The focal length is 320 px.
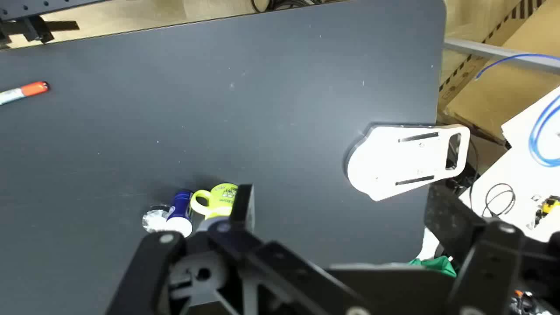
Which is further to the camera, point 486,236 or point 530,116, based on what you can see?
point 530,116

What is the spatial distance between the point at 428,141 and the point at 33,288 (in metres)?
1.01

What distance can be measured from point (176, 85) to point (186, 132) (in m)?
0.10

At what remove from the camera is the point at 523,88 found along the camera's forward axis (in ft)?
4.12

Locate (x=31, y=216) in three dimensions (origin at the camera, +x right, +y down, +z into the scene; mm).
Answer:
(-544, 126, 698)

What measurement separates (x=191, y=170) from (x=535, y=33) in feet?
5.11

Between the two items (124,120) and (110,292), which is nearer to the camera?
(124,120)

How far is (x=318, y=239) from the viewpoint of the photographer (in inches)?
32.92

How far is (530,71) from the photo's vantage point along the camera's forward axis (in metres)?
1.26

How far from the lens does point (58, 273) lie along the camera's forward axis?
30.51 inches

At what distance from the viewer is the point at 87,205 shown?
0.70m

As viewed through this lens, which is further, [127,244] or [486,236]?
[127,244]

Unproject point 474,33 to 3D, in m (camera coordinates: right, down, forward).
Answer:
(1.002, -0.656, 1.671)

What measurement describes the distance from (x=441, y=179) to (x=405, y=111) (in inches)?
9.24

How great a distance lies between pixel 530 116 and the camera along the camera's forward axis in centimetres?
75.9

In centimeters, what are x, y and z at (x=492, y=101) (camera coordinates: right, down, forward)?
(89.6, -24.5, 136.4)

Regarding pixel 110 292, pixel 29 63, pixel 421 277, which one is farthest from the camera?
pixel 110 292

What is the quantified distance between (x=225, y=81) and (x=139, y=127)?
197 mm

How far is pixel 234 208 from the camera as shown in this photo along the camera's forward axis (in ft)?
0.43

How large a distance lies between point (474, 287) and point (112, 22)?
153.4cm

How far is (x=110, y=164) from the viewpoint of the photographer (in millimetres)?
669

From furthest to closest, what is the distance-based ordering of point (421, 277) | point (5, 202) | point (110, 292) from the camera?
1. point (110, 292)
2. point (5, 202)
3. point (421, 277)

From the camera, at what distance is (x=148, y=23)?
1322mm
